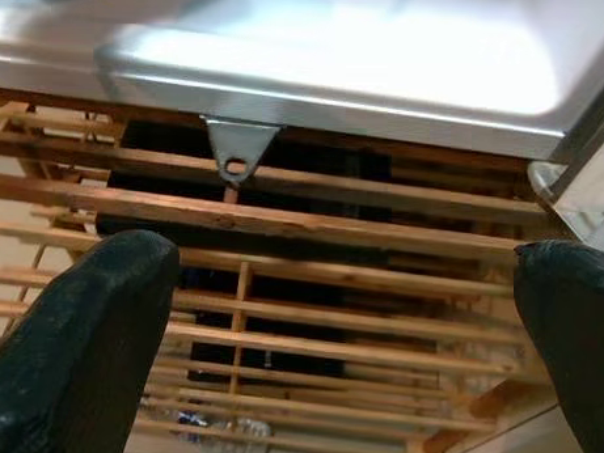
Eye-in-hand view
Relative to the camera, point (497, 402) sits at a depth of 23.0 inches.
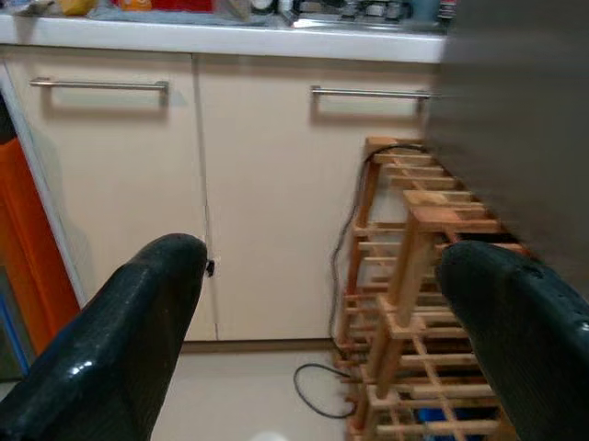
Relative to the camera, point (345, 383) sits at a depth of 35.6 inches.
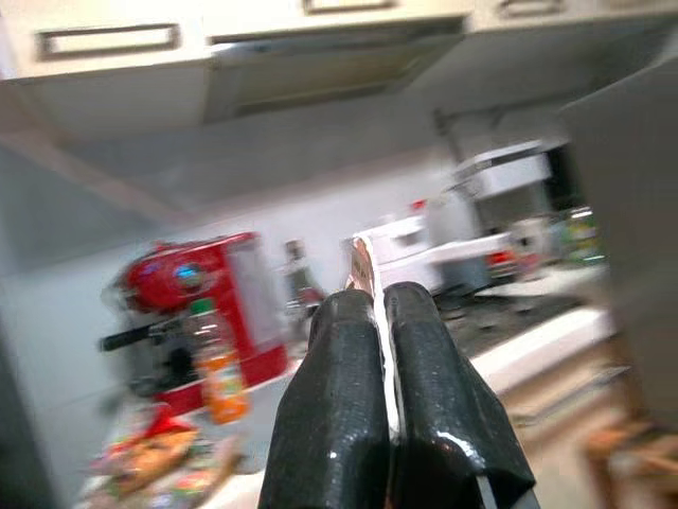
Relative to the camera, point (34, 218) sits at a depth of 34.1 inches.
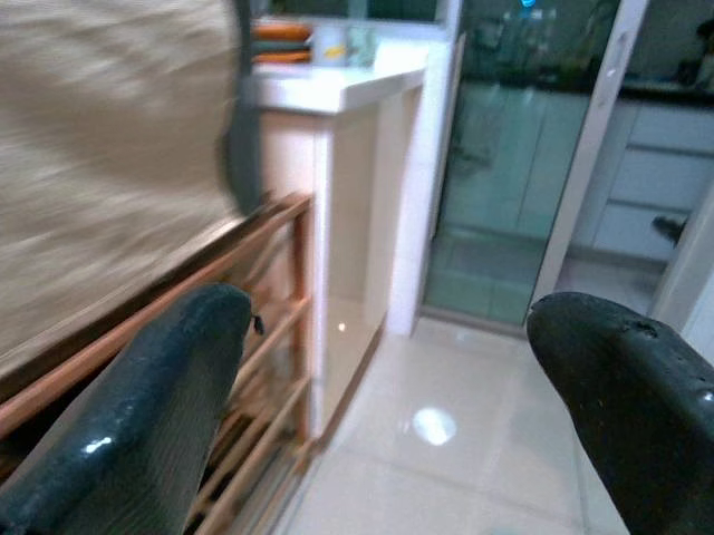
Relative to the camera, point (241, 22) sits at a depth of 17.7 inches.
